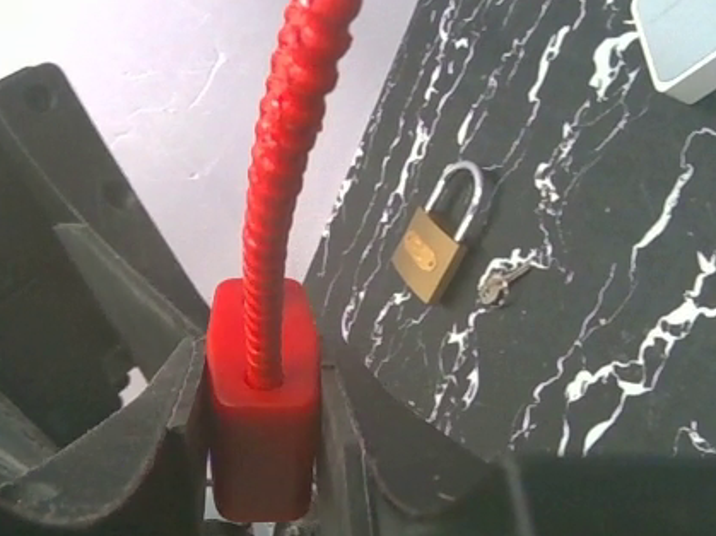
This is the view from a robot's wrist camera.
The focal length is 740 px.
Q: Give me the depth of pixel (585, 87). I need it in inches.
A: 18.5 inches or so.
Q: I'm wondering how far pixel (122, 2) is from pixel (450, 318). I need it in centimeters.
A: It comes to 39.1 centimeters.
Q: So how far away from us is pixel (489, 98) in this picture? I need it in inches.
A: 21.6 inches or so.
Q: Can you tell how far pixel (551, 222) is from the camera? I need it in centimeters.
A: Maybe 47.0 centimeters.
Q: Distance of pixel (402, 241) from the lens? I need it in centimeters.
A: The camera is 57.8 centimeters from pixel (402, 241).
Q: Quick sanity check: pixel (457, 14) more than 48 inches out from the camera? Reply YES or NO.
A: NO
